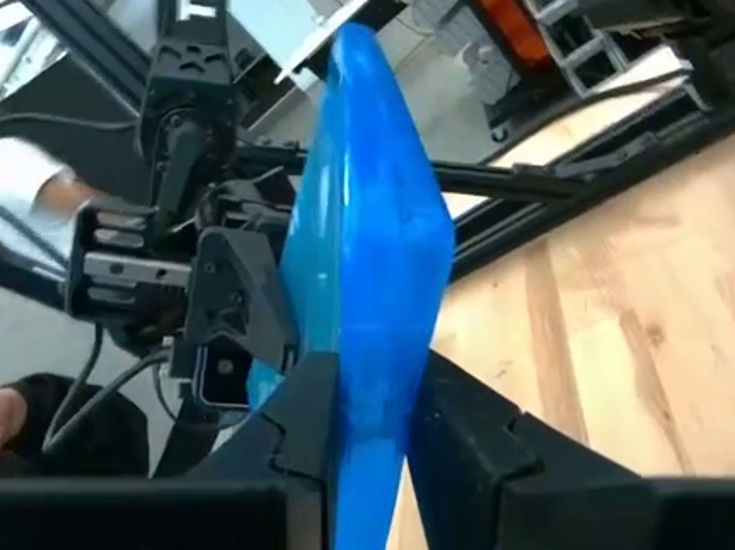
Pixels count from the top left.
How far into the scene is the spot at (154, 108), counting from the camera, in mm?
298 mm from the camera.

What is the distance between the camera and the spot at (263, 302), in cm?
Looks like 21.4 cm.

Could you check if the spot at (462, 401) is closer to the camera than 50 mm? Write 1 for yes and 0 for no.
0

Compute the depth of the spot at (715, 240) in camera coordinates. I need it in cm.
Approximately 37.5 cm.

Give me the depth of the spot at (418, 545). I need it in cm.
I'd estimate 37.5 cm.

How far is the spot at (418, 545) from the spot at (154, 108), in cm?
My estimate is 32.3 cm.

